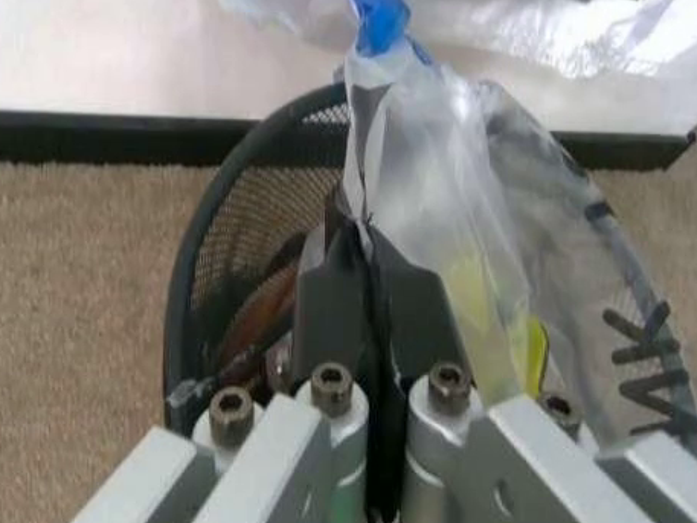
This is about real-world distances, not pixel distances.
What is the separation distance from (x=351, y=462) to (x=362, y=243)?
4.9cm

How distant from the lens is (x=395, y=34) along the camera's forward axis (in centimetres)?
25.3

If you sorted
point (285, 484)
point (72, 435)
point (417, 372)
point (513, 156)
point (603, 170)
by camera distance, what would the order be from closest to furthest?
1. point (285, 484)
2. point (417, 372)
3. point (513, 156)
4. point (72, 435)
5. point (603, 170)

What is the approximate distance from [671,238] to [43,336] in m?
0.759

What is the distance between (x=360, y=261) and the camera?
0.411ft

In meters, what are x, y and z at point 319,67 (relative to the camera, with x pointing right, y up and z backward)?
(-0.027, 0.135, -0.457)

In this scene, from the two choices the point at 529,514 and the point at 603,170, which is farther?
the point at 603,170

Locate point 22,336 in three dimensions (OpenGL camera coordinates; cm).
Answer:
(-27.7, -4.8, -39.9)

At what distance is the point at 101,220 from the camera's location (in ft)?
1.493

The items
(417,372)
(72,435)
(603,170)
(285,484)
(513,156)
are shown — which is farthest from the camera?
(603,170)

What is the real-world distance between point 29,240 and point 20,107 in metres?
0.088

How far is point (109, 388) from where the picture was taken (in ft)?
1.335

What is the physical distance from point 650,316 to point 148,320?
0.379 m

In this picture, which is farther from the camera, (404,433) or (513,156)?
(513,156)

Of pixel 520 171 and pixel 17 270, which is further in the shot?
pixel 17 270

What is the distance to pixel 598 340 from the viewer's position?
0.864ft

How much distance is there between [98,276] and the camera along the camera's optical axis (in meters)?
0.437

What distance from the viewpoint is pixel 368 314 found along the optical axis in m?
0.113

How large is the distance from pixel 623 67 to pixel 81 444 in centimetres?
48.0

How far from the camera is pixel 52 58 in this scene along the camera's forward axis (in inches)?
15.12

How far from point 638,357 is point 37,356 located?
430mm

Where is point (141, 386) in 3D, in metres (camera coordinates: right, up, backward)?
(-0.179, -0.081, -0.416)

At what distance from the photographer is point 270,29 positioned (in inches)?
16.35
